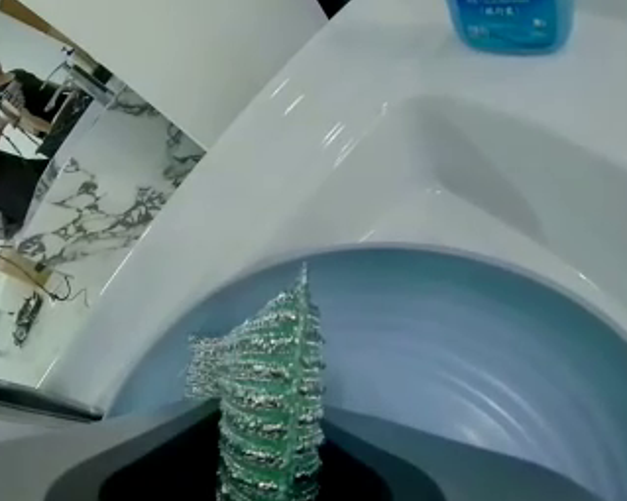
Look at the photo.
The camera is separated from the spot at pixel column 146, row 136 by 53 cm.
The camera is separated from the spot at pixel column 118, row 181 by 55 cm.
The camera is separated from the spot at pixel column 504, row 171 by 13 cm.
